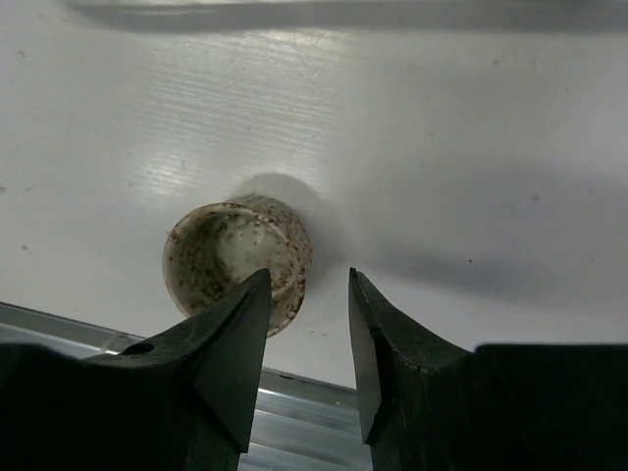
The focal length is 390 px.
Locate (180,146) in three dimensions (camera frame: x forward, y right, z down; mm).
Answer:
(212, -78, -48)

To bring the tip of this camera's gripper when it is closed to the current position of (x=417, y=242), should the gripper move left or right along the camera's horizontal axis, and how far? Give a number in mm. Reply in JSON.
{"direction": "right", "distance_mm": 56}

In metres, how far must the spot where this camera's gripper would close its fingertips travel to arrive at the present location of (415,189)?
0.084

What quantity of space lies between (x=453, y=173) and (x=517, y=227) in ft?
0.142

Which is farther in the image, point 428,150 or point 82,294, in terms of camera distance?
point 82,294

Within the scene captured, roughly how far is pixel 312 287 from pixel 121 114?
0.474 feet

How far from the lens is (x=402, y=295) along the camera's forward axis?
217 mm

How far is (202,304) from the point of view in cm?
20.5

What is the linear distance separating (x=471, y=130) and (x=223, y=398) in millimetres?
164

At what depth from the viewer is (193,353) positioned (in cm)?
7.2

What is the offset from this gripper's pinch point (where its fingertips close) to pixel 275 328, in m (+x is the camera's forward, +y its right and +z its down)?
(0.042, -0.018, 0.028)

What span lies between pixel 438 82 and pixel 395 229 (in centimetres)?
7.5

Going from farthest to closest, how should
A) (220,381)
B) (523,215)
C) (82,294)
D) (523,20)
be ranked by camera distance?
(82,294) → (523,215) → (523,20) → (220,381)

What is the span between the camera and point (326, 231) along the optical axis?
213 millimetres

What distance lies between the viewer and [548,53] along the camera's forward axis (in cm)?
17.2

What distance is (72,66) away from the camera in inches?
8.20

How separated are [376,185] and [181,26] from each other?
0.420ft

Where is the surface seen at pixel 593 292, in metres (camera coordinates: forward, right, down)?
(0.199, 0.142, 0.031)

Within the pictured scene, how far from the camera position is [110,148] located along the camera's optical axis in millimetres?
219

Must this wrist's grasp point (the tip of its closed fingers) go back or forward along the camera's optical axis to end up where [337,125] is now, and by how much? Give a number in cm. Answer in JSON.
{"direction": "forward", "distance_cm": 4.6}

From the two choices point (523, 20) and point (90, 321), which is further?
point (90, 321)

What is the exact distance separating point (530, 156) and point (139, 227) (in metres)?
0.218

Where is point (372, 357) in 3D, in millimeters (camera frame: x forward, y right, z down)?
(80, 10, 26)

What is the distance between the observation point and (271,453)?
264 mm

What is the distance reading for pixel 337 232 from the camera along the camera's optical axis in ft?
0.696

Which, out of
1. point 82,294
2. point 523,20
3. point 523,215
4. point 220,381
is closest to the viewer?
point 220,381
